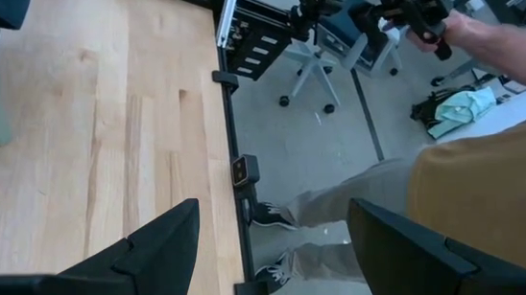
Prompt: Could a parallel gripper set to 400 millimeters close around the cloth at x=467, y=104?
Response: Yes.

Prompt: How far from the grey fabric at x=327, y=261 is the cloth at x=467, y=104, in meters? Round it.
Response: Best guess: 2.18 meters.

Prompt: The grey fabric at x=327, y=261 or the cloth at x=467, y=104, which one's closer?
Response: The closer one is the grey fabric.

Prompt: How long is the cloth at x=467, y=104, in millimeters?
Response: Best guess, 514 millimeters.

